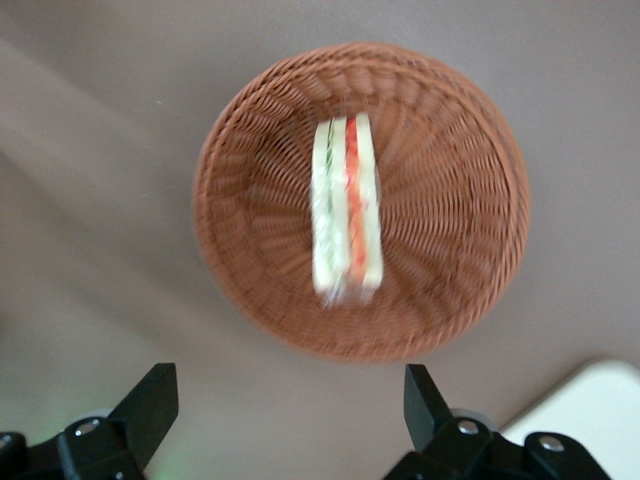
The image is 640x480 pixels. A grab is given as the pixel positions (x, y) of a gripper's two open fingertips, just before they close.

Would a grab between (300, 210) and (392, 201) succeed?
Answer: Yes

